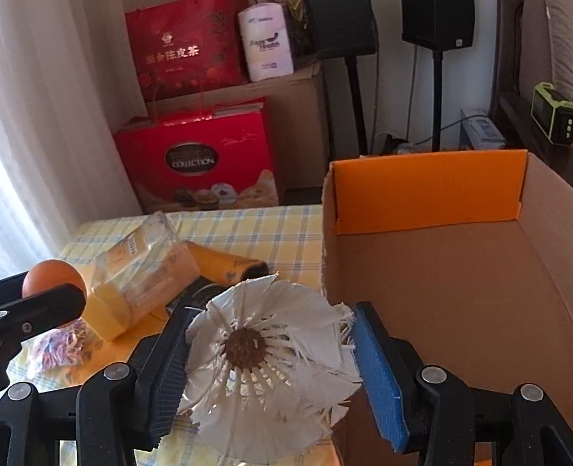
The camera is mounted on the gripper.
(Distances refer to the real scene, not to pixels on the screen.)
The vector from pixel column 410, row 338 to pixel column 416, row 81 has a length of 33.5 in.
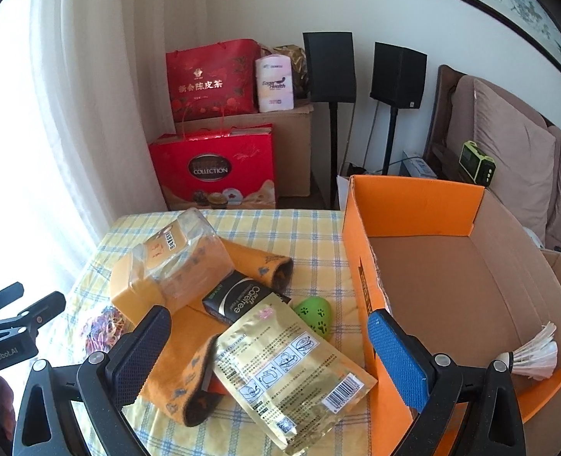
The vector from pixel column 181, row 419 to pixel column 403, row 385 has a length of 6.4 in.
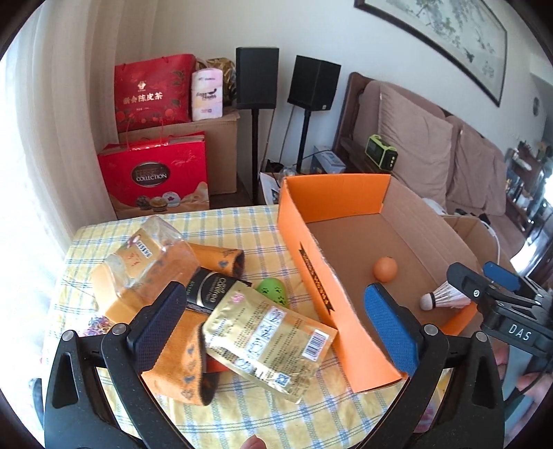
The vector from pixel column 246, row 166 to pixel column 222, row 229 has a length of 26.7 in.
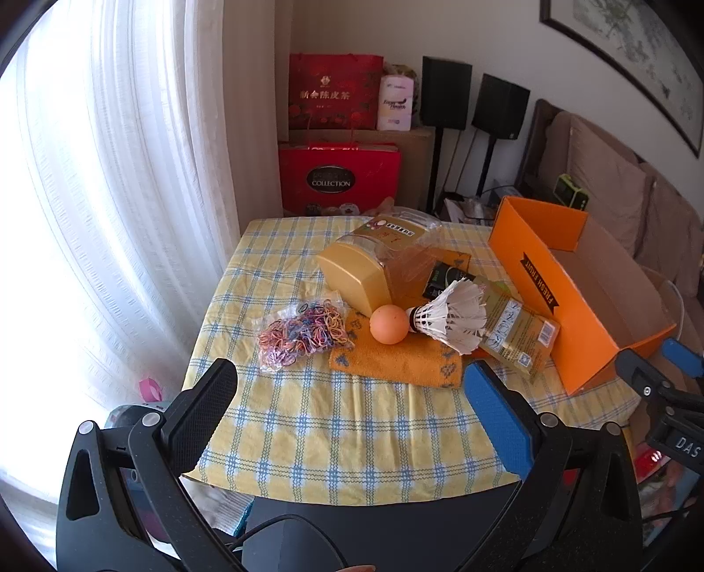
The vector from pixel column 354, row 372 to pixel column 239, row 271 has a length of 8.4 in.
